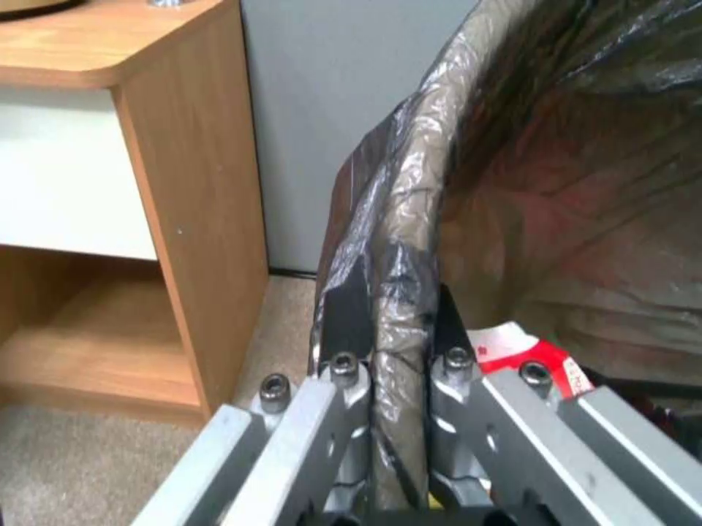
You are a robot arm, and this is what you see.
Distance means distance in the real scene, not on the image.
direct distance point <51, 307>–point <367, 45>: 65.3 cm
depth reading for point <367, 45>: 54.7 cm
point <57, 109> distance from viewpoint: 32.0 cm
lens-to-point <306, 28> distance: 54.3 cm
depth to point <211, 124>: 47.6 cm
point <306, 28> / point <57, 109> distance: 34.1 cm
